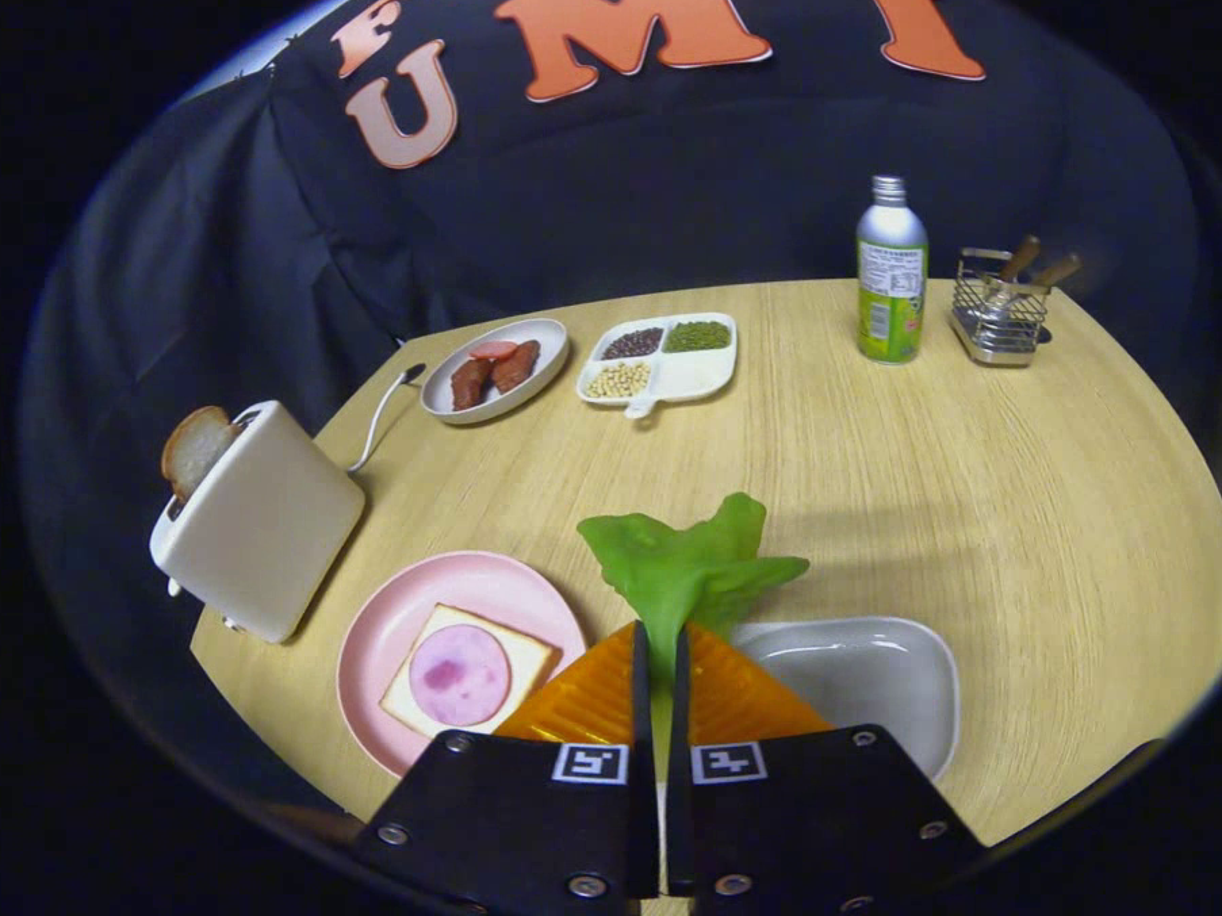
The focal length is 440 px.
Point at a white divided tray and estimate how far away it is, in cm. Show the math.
Location: (689, 372)
Opposite edges: (575, 384), (738, 343)
Span in the image = √((738 - 575)² + (384 - 343)²) = 168 px
Physical span ≈ 17.5 cm
Depth = focal length · physical span / span in the image = 440 · 17.5 / 168 = 45.8 cm
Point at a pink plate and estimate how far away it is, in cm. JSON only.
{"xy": [479, 582], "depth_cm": 27.9}
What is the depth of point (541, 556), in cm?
31.1
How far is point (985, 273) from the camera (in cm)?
29.9
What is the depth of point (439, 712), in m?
0.191
